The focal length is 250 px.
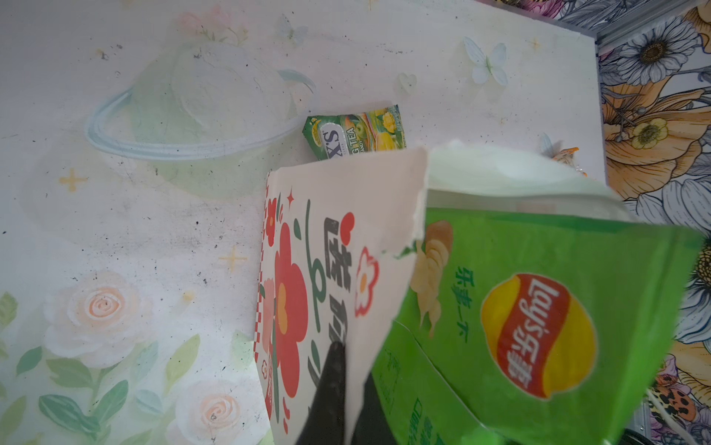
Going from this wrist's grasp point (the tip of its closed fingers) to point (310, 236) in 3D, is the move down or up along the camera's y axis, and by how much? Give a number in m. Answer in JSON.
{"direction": "up", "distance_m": 0.041}

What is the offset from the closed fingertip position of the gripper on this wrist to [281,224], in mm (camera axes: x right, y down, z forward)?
(-48, -44, 92)

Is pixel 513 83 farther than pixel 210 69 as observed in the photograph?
Yes

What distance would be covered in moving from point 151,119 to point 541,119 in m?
0.677

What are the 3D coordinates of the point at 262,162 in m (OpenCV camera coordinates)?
(-0.114, -0.066, 0.339)

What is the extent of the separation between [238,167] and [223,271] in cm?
12.6

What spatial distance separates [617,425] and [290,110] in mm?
382

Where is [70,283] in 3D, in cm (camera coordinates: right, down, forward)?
(-30.0, 7.1, 27.1)

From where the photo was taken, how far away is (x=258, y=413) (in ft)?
1.054

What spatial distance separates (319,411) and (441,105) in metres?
0.467

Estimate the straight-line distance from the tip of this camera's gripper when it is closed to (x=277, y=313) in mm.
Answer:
99

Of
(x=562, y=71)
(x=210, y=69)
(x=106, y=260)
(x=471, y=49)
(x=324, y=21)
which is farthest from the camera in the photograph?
(x=562, y=71)

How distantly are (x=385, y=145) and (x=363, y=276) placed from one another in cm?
31.1

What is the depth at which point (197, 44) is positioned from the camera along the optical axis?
322 mm

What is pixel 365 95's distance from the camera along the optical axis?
15.46 inches

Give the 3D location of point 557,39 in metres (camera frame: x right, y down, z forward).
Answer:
(0.465, -0.358, 0.548)

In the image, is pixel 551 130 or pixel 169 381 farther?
pixel 551 130

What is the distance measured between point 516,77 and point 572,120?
0.576 feet

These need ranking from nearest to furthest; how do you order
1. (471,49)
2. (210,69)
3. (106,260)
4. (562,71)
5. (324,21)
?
(106,260) < (210,69) < (324,21) < (471,49) < (562,71)

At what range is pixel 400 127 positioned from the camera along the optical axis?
1.248 ft

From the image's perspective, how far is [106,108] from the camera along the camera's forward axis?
289mm

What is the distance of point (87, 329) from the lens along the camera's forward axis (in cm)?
27.4

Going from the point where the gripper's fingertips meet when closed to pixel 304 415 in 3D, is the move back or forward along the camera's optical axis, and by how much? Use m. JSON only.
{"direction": "forward", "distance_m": 0.022}

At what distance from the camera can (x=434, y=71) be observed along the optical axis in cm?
43.6

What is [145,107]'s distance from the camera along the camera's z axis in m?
0.301

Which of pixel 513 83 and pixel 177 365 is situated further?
pixel 513 83

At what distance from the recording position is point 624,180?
0.611m
